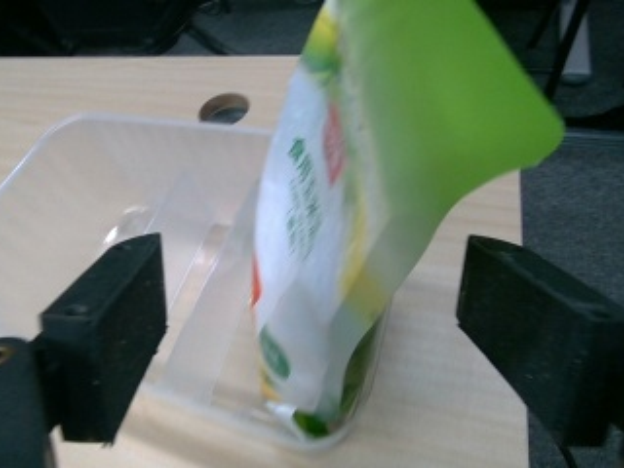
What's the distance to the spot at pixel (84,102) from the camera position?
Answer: 0.438 m from the camera.
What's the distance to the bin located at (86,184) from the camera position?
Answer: 0.295 m from the camera.
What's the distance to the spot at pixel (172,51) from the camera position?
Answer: 1.633 m from the camera.
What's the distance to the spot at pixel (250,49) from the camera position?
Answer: 1.547 m from the camera.
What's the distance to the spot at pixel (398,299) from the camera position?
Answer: 0.274 m from the camera.
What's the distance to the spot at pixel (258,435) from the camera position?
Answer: 0.236 m from the camera.
